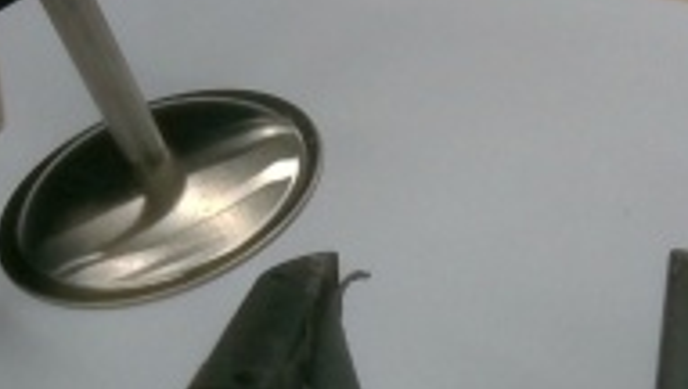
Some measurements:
Point x=542, y=343 lies at roughly 25.2 centimeters from the camera.
For point x=77, y=23 versus point x=189, y=91, the deeper object is point x=189, y=91.
From where the picture was taken, point x=531, y=199 is about 30.8 centimeters away.
The z-distance from the camera to point x=646, y=156 is 31.3 centimeters.
The distance separating point x=542, y=343 and point x=189, y=91 is roughly 25.0 centimeters.
The segment joining point x=646, y=156 and point x=77, y=23 has a length of 22.7 centimeters.
Measured point to point, point x=102, y=23 and point x=617, y=189 are 20.8 centimeters apart.
The distance between the lens and point x=102, y=23 is 31.4 centimeters.
